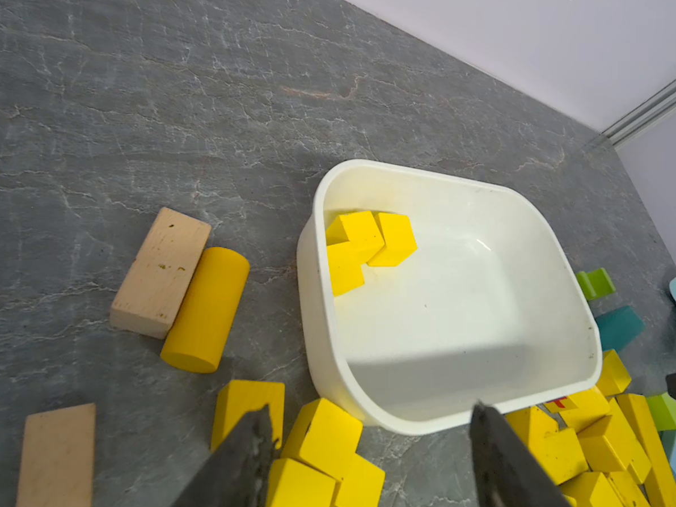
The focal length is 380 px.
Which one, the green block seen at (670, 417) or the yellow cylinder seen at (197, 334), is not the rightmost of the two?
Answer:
The yellow cylinder.
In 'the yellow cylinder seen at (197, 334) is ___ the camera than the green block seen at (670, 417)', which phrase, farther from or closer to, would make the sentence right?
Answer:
Closer to.
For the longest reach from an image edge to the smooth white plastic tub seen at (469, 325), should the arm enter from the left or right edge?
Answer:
Left.
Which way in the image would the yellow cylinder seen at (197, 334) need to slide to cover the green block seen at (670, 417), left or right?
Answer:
Right.
